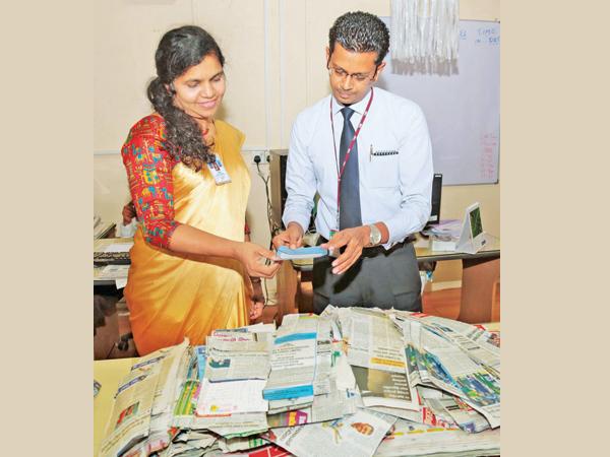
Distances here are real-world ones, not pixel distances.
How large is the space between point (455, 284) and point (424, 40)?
1.69m

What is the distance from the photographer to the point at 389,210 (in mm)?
2262

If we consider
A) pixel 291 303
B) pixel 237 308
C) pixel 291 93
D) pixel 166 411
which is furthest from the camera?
pixel 291 93

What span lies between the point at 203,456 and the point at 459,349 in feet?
2.29

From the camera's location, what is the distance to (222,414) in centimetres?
125

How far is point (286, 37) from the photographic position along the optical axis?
358 centimetres

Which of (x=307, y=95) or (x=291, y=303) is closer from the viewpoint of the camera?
(x=291, y=303)

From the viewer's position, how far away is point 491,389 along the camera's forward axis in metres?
1.38

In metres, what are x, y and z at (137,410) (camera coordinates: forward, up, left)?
(1.30, -0.40, 0.37)

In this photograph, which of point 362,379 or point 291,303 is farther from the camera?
point 291,303

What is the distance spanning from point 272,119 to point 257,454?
2.69 metres

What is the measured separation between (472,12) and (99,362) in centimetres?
327

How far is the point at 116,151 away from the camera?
339 cm

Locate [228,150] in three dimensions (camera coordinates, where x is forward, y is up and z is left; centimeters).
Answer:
(216, 28, 28)

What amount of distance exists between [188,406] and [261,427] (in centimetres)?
18

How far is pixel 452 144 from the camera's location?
13.3ft

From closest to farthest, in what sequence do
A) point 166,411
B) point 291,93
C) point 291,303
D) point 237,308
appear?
1. point 166,411
2. point 237,308
3. point 291,303
4. point 291,93

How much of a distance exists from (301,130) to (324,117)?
102 mm

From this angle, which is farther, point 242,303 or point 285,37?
point 285,37

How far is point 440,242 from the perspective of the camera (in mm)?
3027

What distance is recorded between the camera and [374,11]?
367 centimetres

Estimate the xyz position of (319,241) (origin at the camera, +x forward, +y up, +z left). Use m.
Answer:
(2.47, -0.05, -0.06)

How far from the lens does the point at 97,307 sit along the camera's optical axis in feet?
9.36
